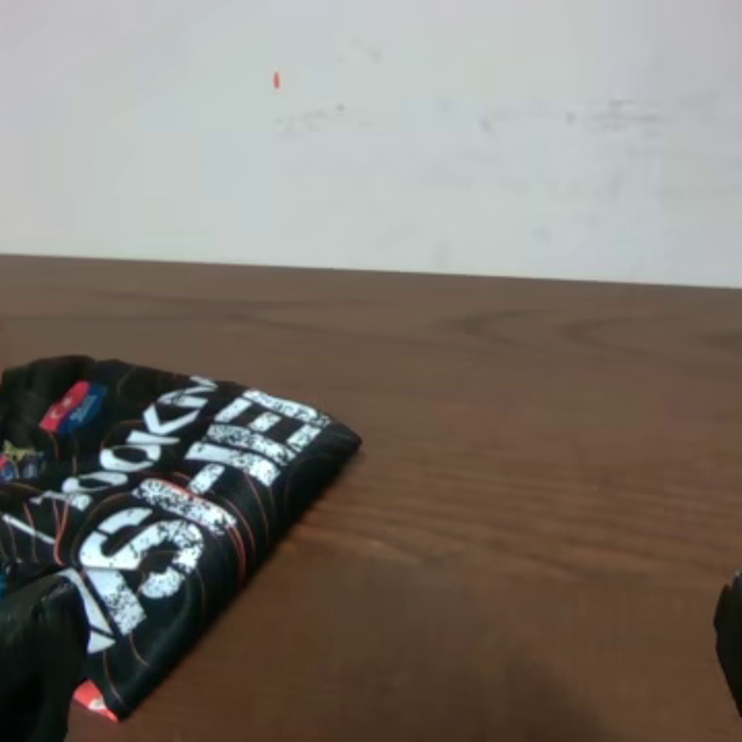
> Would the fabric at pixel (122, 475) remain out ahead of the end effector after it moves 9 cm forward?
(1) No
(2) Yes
(2) Yes
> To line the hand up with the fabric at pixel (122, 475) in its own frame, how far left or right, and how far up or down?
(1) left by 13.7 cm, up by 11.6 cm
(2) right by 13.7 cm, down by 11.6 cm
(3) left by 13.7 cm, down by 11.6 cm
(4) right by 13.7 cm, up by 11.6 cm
(3) left by 13.7 cm, down by 11.6 cm
